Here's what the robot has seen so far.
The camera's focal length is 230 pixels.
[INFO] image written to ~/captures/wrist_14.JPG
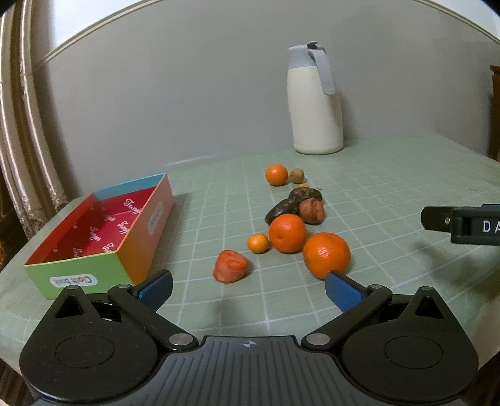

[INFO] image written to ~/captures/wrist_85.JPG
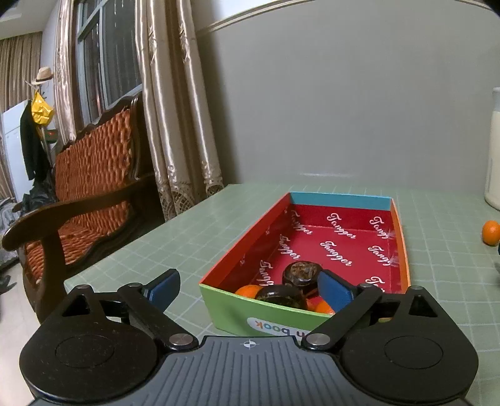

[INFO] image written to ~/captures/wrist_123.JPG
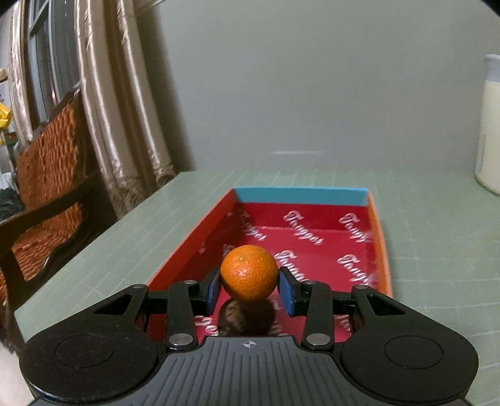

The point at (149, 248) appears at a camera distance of 12.5 in.
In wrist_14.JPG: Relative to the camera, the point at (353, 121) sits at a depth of 24.4 in.
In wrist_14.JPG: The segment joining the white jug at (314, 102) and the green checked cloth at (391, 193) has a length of 10.9 in.
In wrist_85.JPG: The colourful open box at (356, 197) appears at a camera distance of 13.0 in.
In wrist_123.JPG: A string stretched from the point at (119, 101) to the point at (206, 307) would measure 25.0 in.
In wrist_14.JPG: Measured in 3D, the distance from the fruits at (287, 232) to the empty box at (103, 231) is 13.0 in.
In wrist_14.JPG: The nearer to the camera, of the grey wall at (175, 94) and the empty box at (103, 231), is the empty box.
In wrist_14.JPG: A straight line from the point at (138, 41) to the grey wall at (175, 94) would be 8.6 in long.
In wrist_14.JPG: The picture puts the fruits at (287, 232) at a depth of 9.1 in.
